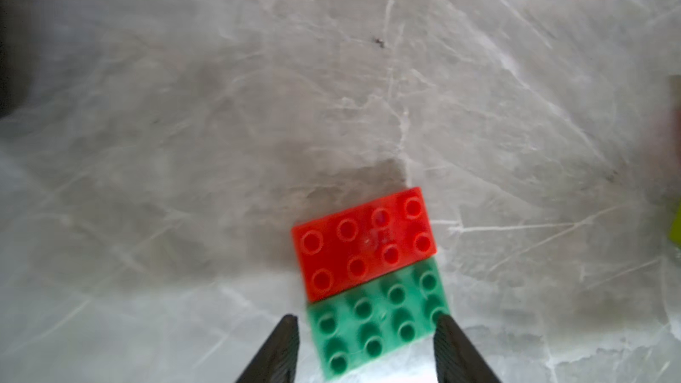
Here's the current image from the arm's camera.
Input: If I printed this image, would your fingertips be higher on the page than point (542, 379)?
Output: yes
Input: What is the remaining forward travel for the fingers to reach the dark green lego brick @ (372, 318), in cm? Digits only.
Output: 3
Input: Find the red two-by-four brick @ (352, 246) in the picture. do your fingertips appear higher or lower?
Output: lower
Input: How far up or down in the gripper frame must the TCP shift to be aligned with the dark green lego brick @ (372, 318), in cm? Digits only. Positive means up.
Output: -3
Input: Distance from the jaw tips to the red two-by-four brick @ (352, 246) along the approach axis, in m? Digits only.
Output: 0.04
